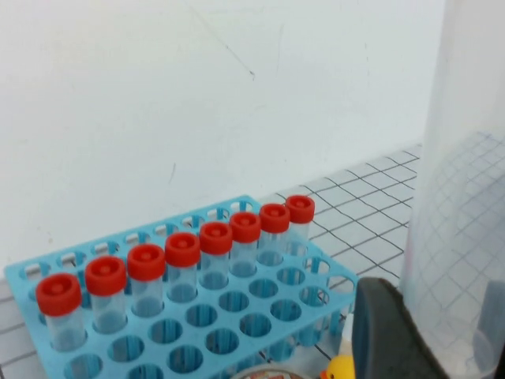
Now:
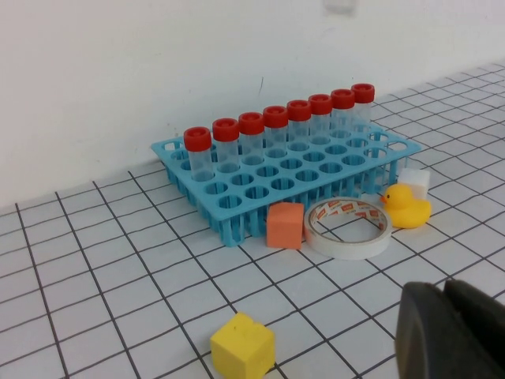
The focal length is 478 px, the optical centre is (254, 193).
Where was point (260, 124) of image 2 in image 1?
[160, 265]
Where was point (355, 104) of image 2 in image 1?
[290, 225]
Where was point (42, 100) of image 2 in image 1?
out of view
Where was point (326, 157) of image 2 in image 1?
[250, 303]
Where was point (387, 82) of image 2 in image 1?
[324, 164]
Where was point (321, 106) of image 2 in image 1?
[246, 233]
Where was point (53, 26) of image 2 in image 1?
out of view
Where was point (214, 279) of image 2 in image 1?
out of view
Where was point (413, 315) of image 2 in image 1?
on the gripper
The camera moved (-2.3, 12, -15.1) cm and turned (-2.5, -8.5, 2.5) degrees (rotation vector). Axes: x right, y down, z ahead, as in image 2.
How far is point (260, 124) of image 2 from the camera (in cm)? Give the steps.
Match in image 1: (160, 265)
Lens distortion: small
Without the rotation = (160, 265) rotated by (2.5, 8.5, -2.5) degrees = (235, 245)
Shift in y = 245 - 124 = 121 px
Pixels from centre = 245 - 193 = 52 px
Depth = (focal length * move down - pixels from centre * move ahead) / shift = (478 * 12 - 52 * (-15.1)) / 121 = (5736 - (-785.2)) / 121 = 6521.2 / 121 = 53.9 cm
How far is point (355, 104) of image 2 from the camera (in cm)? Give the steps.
Match in image 1: (290, 225)
Lens distortion: small
Without the rotation = (290, 225) rotated by (2.5, 8.5, -2.5) degrees = (363, 201)
Shift in y = 201 - 104 = 97 px
Pixels from centre = 201 - 193 = 8 px
Depth = (focal length * move down - pixels from centre * move ahead) / shift = (478 * 12 - 8 * (-15.1)) / 97 = (5736 - (-120.8)) / 97 = 5856.8 / 97 = 60.4 cm
